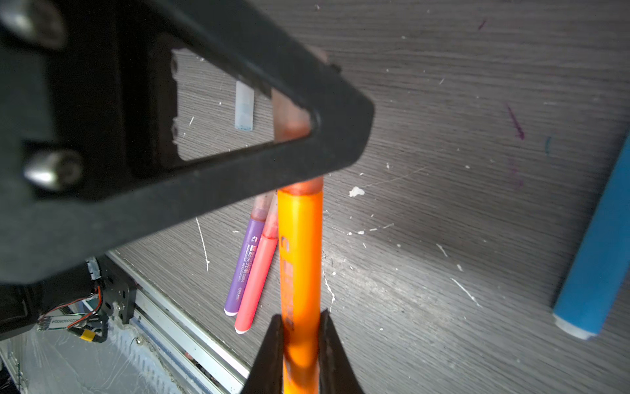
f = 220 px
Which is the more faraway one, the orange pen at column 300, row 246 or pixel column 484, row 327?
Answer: pixel column 484, row 327
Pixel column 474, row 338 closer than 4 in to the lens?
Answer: no
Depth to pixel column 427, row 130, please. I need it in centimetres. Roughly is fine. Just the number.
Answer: 14
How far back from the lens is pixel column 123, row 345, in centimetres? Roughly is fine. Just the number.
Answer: 32
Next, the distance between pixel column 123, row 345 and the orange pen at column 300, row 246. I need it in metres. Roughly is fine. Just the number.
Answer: 0.41
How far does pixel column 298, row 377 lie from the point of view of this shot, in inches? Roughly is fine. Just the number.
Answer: 3
